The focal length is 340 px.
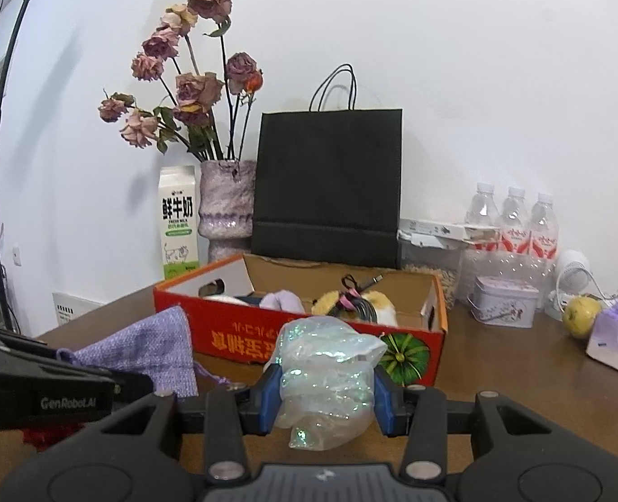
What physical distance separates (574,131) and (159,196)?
0.81m

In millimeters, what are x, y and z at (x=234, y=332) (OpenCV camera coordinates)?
(-77, 83, 333)

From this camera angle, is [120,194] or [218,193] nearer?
[218,193]

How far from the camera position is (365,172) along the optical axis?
512mm

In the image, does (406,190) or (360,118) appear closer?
(360,118)

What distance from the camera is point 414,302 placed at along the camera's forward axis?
49.0 cm

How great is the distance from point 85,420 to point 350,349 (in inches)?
4.38

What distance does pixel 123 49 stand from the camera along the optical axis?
76.5 cm

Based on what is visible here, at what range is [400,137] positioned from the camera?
0.48 metres

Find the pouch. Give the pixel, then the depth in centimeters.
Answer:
(146, 351), 19.1 centimeters

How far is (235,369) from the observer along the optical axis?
0.33m

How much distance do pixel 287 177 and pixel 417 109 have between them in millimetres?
282

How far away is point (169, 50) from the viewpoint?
0.45 m

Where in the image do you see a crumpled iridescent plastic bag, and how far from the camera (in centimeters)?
[326,365], 12.7 centimeters

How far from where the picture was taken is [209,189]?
58.9 centimetres

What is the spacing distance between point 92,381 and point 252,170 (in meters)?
0.53

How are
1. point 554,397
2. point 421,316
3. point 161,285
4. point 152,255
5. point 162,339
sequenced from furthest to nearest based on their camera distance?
point 152,255, point 421,316, point 161,285, point 554,397, point 162,339

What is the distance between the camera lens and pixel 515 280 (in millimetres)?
493

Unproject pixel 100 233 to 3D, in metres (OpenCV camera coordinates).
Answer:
(-0.635, -0.072, 0.879)
